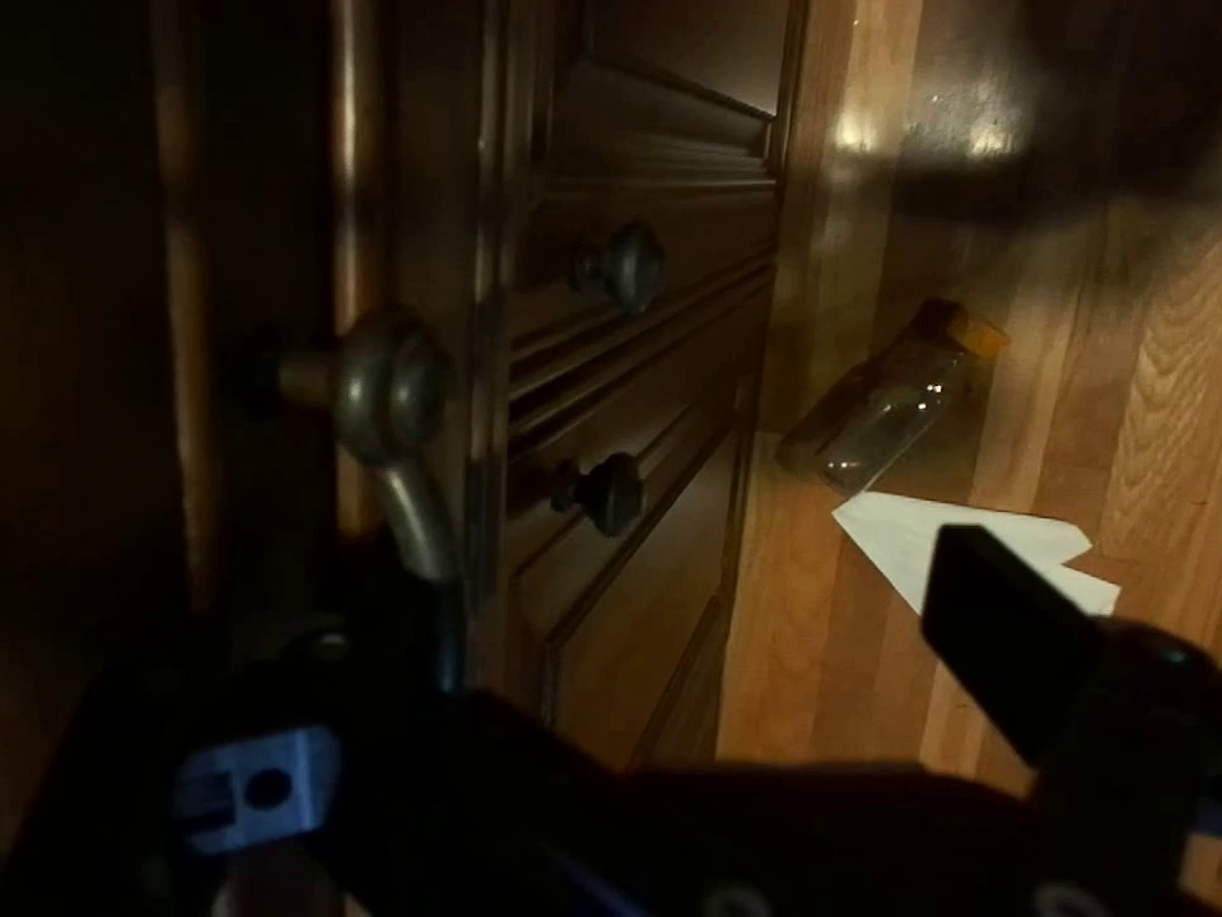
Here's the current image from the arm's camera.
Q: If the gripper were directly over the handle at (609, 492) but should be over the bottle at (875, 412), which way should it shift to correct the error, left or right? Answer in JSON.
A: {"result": "right"}
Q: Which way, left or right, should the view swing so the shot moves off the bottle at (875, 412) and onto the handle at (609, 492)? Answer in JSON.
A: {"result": "left"}
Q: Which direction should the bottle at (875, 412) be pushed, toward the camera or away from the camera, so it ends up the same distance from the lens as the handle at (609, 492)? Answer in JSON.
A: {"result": "toward the camera"}
